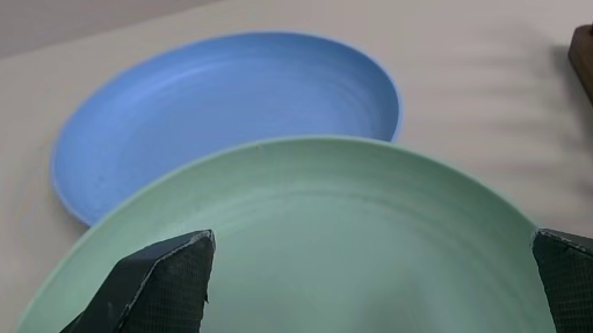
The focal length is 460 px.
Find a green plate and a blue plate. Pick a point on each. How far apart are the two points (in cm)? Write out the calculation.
Green plate: pixel (342, 332), depth ≈ 16.3 cm
Blue plate: pixel (226, 111), depth ≈ 28.3 cm
Offset in the image plane ≈ 12.3 cm
Depth offset = 28.3 - 16.3 = 12.0 cm
Distance = sqrt(offset in the image plane^2 + depth offset^2) = sqrt(12.3^2 + 12.0^2) = 17.2 cm
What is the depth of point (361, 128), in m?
0.253
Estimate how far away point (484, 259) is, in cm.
16.7
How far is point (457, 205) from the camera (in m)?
0.175
